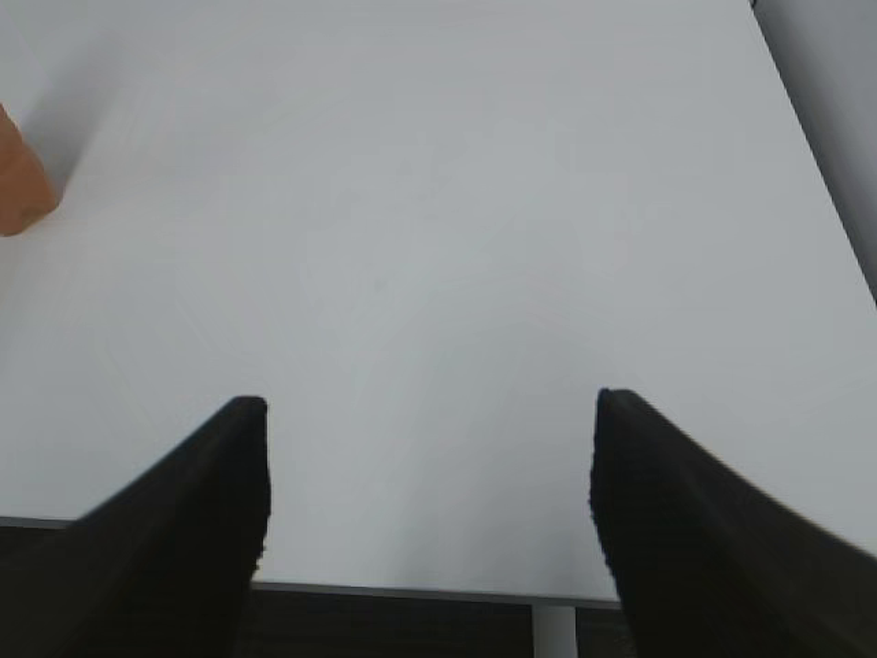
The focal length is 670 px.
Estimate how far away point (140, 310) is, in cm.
40.7
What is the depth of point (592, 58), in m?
0.561
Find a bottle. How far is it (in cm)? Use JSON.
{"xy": [22, 185], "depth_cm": 39.4}
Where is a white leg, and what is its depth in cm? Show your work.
Position in the image: (554, 629)
Edge pixels: (534, 631), (575, 629)
Apparent size = √((575 − 534)² + (631 − 629)²) = 41 px
Real size ≈ 2.2 cm
Distance from the camera = focal length × real size / apparent size = 670 × 2.2 / 41 = 36.0 cm
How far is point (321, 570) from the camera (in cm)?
32.8
